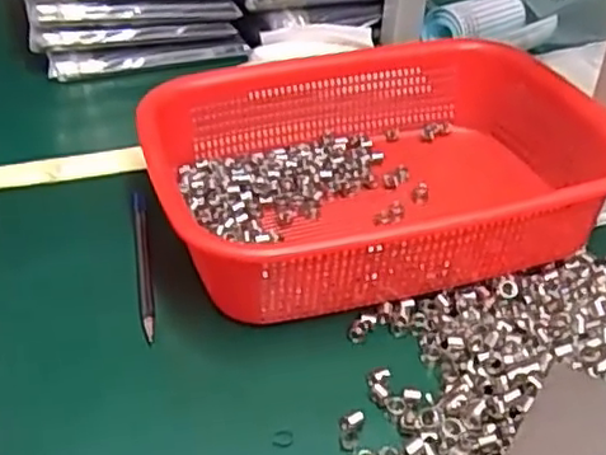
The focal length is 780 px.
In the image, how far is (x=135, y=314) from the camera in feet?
1.500

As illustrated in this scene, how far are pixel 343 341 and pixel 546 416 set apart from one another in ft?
0.438

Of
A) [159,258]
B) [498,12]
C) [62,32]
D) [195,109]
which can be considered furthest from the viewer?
[498,12]

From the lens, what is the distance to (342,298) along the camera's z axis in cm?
45.1

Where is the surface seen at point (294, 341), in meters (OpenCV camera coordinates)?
(-0.005, 0.065, 0.443)

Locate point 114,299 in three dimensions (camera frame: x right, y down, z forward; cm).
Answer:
(-11.4, 4.3, 46.6)

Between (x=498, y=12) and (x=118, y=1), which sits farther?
(x=498, y=12)

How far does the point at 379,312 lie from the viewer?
0.457 meters

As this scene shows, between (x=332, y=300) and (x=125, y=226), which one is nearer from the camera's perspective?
(x=332, y=300)

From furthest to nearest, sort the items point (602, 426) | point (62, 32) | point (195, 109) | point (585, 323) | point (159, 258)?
point (62, 32) > point (195, 109) > point (159, 258) > point (585, 323) > point (602, 426)

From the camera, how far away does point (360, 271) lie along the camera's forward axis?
0.445 metres

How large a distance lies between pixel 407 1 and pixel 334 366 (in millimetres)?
446

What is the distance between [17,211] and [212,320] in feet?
0.594

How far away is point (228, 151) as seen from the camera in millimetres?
576

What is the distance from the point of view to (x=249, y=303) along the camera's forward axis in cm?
44.3

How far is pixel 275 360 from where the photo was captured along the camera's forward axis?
431mm

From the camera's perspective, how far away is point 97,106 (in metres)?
0.734

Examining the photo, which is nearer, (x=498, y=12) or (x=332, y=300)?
(x=332, y=300)

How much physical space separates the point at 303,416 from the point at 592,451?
5.55 inches

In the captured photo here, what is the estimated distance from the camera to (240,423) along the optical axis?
0.393m

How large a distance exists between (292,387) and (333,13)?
47.3 centimetres

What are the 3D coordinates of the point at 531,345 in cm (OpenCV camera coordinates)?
(11.9, 6.1, 41.2)

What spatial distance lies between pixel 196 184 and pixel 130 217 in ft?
0.168
